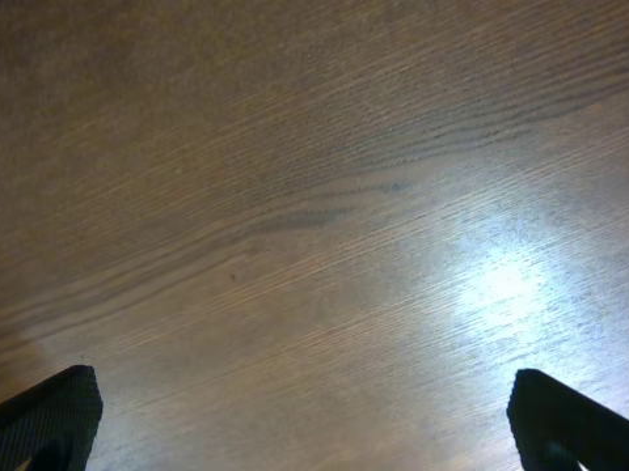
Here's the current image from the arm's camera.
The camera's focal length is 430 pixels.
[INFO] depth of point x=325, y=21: 22.0 cm
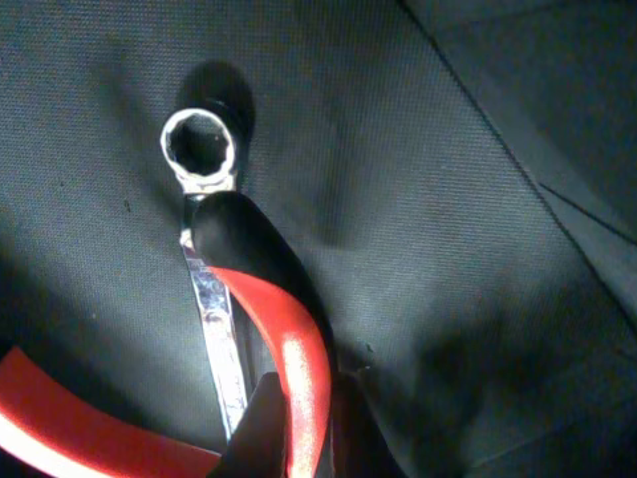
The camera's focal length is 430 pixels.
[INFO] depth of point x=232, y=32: 9.7 cm
